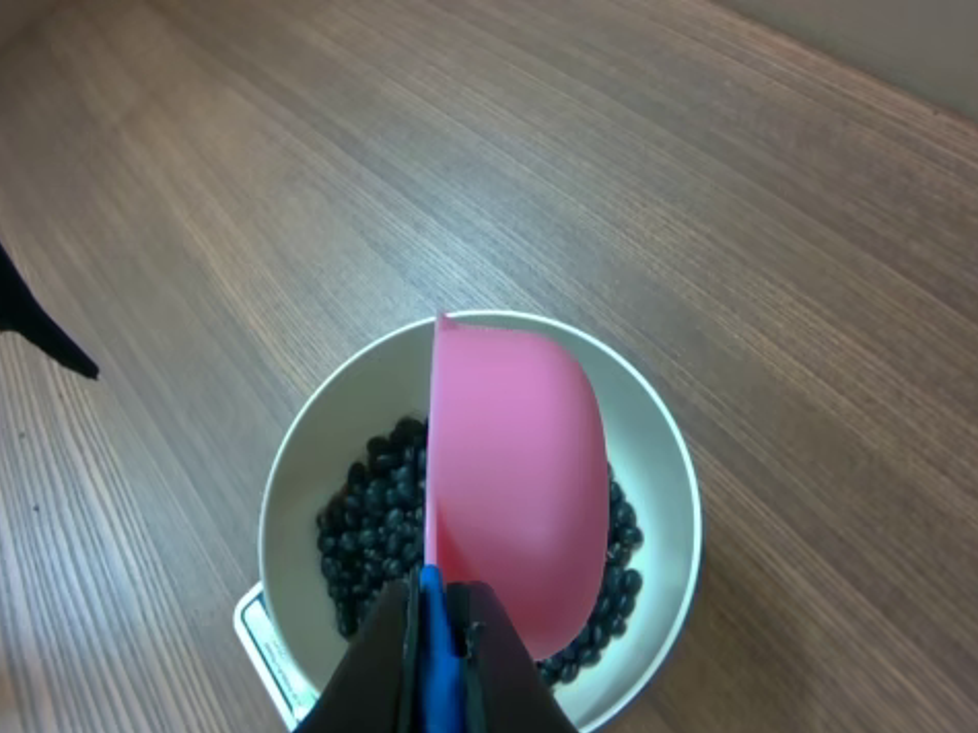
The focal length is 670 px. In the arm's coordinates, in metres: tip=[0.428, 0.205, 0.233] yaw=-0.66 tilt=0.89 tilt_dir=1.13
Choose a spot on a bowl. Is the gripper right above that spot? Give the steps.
Bowl: at (375, 390)
Where the gripper would land: (567, 657)
Error right in the image ≈ -0.076 m
Error up in the image ≈ 0.111 m
Image right, in the arm's axes = (cos(yaw), sin(yaw)) = (cos(-0.66), sin(-0.66)) = (0.790, -0.613)
Image up, in the arm's axes = (-sin(yaw), cos(yaw)) = (0.613, 0.790)
Move = error right * image right + error up * image up = -0.076 * (0.790, -0.613) + 0.111 * (0.613, 0.790) = (0.008, 0.134) m
New position = tip + move = (0.428, 0.205) + (0.008, 0.134) = (0.436, 0.339) m
Distance to move = sqrt(0.008^2 + 0.134^2) = 0.134 m
Lined up (within 0.02 m)? 0.134 >= 0.02, so no
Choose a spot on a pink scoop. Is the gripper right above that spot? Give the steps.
Pink scoop: at (517, 445)
Where the gripper would land: (567, 657)
Error right in the image ≈ 0.009 m (measured in the arm's xy plane; from this camera angle, the point appears left of the landing spot)
Error up in the image ≈ 0.031 m
Image right, in the arm's axes = (cos(yaw), sin(yaw)) = (cos(-0.66), sin(-0.66)) = (0.790, -0.613)
Image up, in the arm's axes = (-sin(yaw), cos(yaw)) = (0.613, 0.790)
Move = error right * image right + error up * image up = 0.009 * (0.790, -0.613) + 0.031 * (0.613, 0.790) = (0.026, 0.019) m
New position = tip + move = (0.428, 0.205) + (0.026, 0.019) = (0.454, 0.224) m
Distance to move = sqrt(0.026^2 + 0.019^2) = 0.032 m
Lined up (within 0.02 m)? 0.032 >= 0.02, so no
